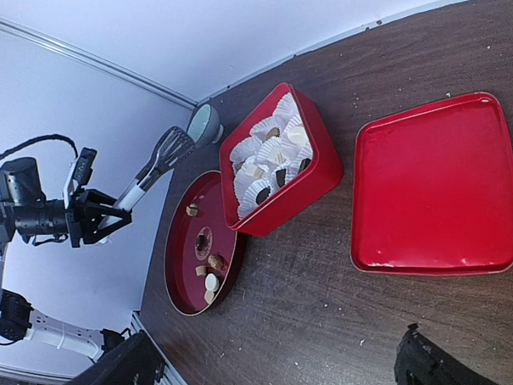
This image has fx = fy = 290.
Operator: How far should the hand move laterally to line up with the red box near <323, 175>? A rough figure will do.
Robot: right by 62 mm
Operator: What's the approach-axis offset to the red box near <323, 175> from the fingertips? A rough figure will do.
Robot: about 268 mm
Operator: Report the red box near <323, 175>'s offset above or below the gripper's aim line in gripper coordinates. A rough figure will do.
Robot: down by 25 mm
